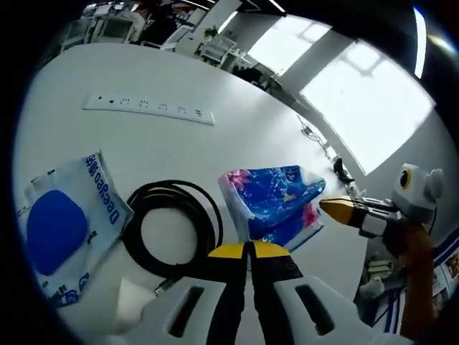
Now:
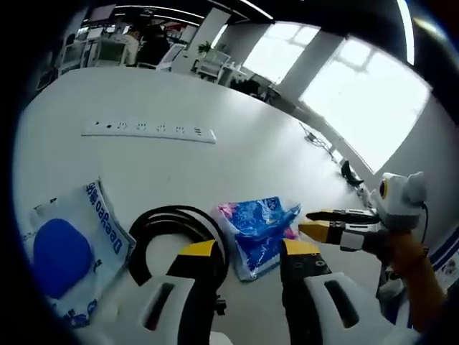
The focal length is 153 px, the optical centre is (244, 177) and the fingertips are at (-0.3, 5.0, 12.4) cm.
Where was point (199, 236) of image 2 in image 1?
[193, 210]
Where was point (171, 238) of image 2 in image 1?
[166, 211]
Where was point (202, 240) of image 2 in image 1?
[196, 215]
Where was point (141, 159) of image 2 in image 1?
[142, 134]
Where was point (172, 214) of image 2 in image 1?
[168, 189]
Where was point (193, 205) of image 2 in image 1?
[190, 181]
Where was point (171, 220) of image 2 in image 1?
[167, 194]
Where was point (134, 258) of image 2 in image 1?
[129, 230]
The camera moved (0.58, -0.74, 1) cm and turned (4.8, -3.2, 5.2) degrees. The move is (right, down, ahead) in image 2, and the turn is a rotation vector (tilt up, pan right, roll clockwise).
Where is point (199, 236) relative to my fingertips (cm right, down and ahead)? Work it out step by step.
Same point in image 1: (193, 210)
Lens distortion: small
Without the rotation = (193, 210) rotated by (-4.8, 3.2, -5.2) degrees = (205, 227)
Shift in y = 227 − 236 = -9 px, too small to triangulate
Estimated depth ≈ 16.2 cm
Right of the camera ≈ -5.2 cm
Down from the camera ≈ 6.8 cm
From the fingertips = (right, down, depth) − fingertips = (-5.2, 6.8, 16.2) − (-0.3, 5.0, 12.4) = (-4.9, 1.8, 3.8) cm
Between the fingers? no
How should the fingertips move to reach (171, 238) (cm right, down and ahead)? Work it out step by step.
Same point in image 1: (166, 211)
Lens distortion: too large to triangulate
Estimated depth ≈ 14.7 cm
Right of the camera ≈ -8.2 cm
Down from the camera ≈ 6.8 cm
From the fingertips = (right, down, depth) − fingertips = (-8.2, 6.8, 14.7) − (-0.3, 5.0, 12.4) = (-7.9, 1.8, 2.3) cm
Between the fingers? no
